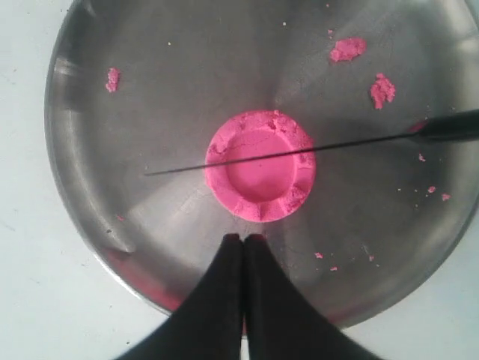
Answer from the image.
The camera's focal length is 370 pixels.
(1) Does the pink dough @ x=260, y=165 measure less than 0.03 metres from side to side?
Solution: no
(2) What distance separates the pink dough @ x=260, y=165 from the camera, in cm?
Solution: around 20.4 centimetres
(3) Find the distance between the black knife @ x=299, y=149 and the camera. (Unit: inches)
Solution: around 7.9 inches
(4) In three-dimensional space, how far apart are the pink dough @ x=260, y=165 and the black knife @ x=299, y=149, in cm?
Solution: around 2.3 centimetres
